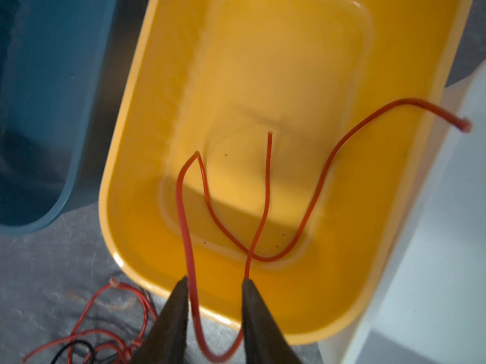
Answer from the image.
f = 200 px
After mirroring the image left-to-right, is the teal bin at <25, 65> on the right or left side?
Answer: right
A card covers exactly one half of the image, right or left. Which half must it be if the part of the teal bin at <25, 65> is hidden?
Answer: left
